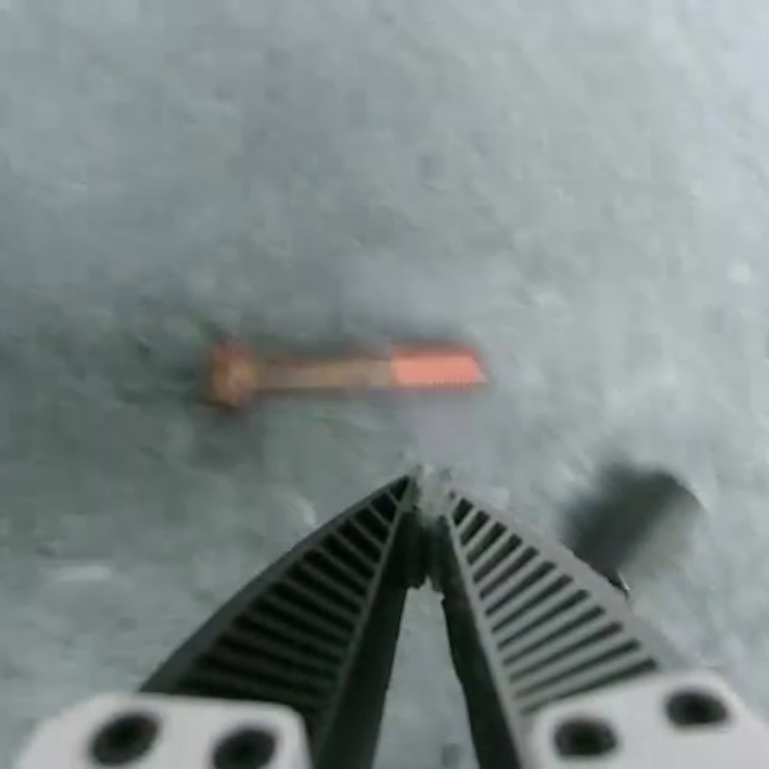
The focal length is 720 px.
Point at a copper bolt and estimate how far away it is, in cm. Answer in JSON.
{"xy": [241, 377], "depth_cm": 18.2}
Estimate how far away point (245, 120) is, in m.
0.210
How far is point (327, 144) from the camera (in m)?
0.215
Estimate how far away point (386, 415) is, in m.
0.194
